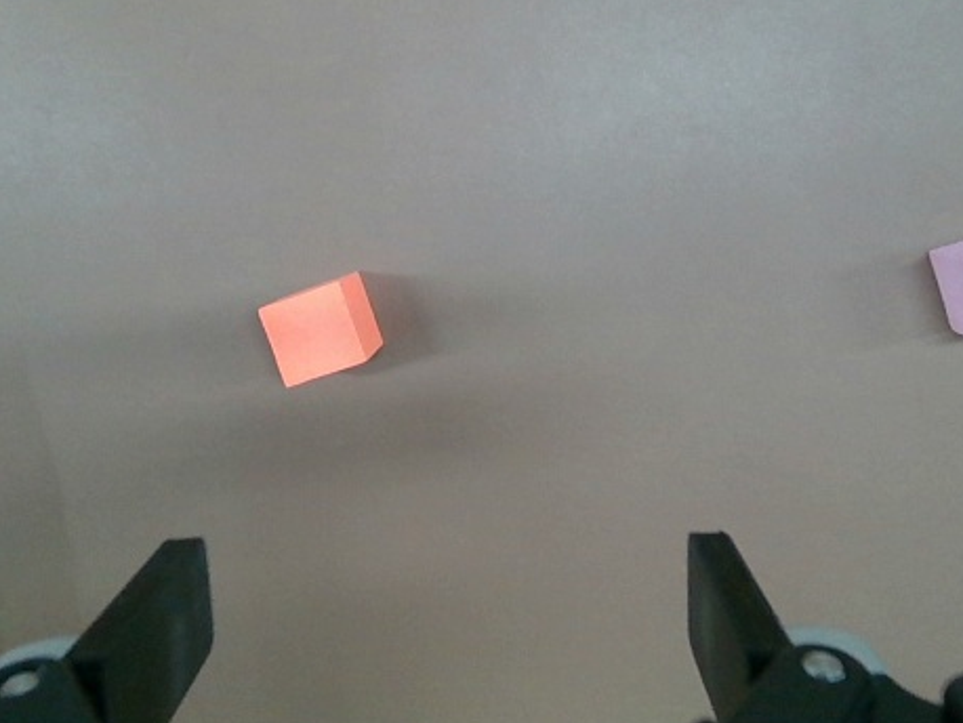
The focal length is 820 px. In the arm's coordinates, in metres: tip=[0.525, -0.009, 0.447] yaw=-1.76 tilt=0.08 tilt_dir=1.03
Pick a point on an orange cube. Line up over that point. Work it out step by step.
Orange cube: pixel (320, 328)
Going straight down, the gripper lands at: (532, 276)
Error right in the picture ≈ -0.144 m
Error up in the picture ≈ -0.029 m
Picture right, in the arm's axes = (cos(yaw), sin(yaw)) = (cos(-1.76), sin(-1.76)) = (-0.188, -0.982)
Picture up, in the arm's axes = (-sin(yaw), cos(yaw)) = (0.982, -0.188)
Move = error right × picture right + error up × picture up = -0.144 × (-0.188, -0.982) + (-0.029) × (0.982, -0.188) = (-0.001, 0.147) m
Target = tip + move = (0.525, -0.009) + (-0.001, 0.147) = (0.524, 0.138) m
Length of the move = √((-0.001)² + 0.147²) = 0.147 m
Already lined up (within 0.02 m)? 0.147 ≥ 0.02, so no
